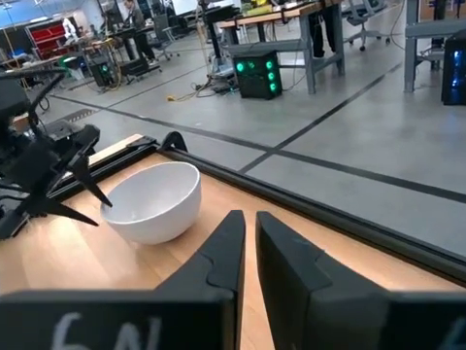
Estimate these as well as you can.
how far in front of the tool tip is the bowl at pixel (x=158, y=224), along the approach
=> 10.3 in
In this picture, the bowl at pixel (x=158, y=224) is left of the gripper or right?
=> left
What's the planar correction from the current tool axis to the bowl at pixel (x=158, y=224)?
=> 3.7 in left / 5.8 in down
